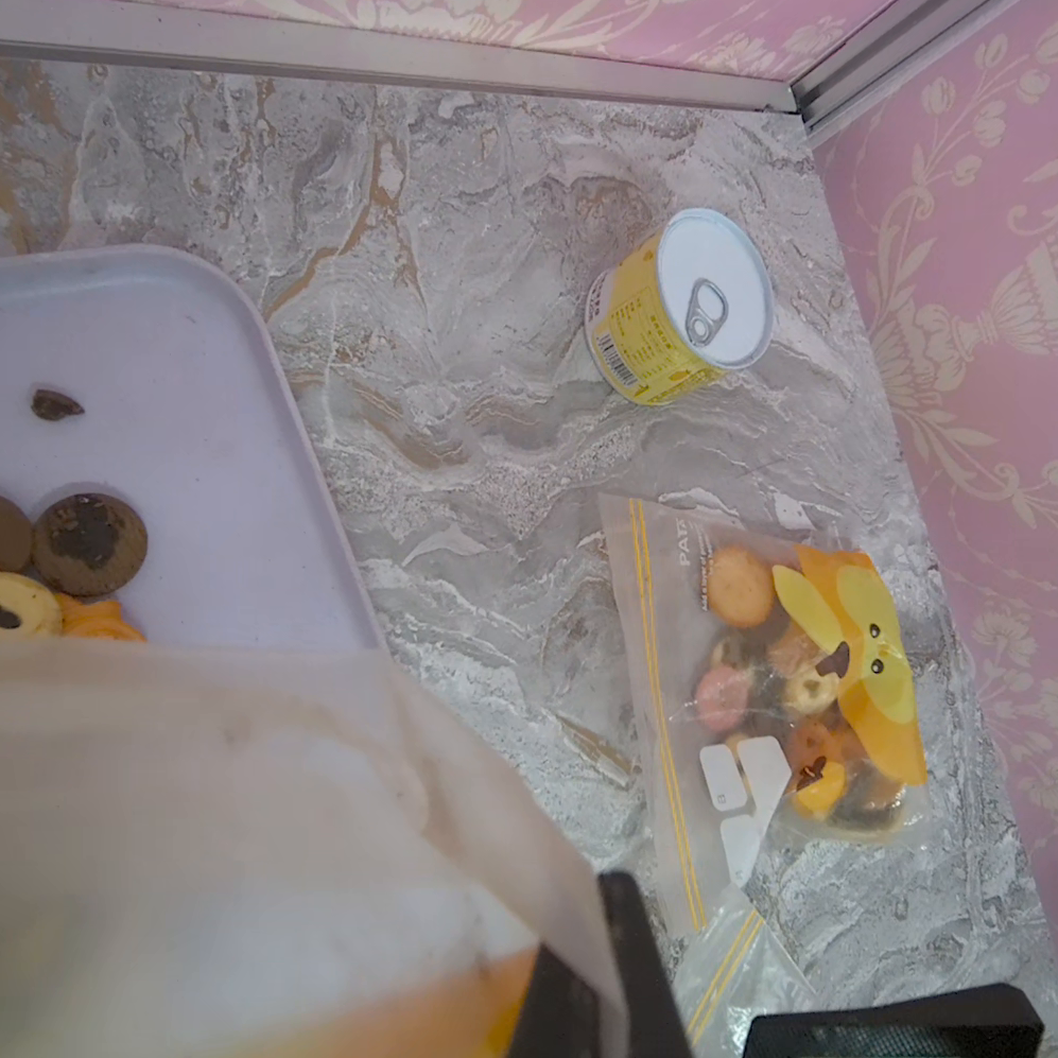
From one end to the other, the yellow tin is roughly 9 centimetres.
